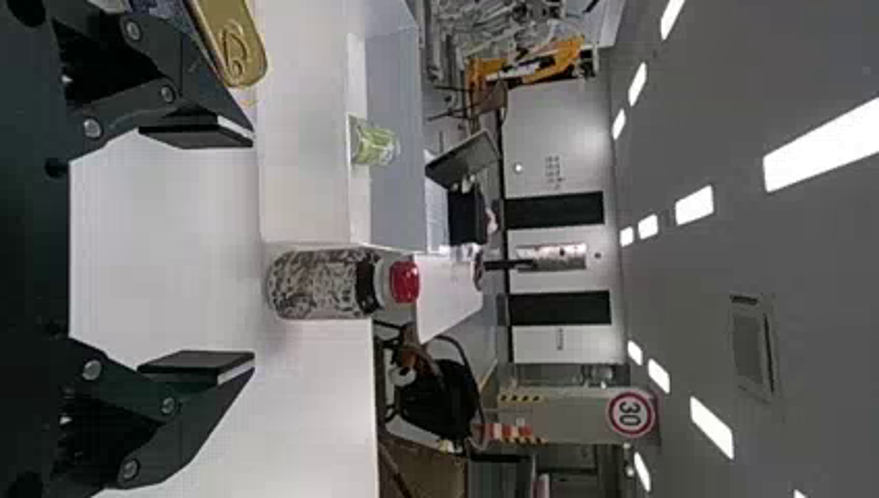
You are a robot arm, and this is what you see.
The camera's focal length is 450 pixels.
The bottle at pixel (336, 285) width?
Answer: 0.060 metres
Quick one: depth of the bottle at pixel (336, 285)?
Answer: 0.388 metres
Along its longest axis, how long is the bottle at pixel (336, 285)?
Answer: 0.139 metres
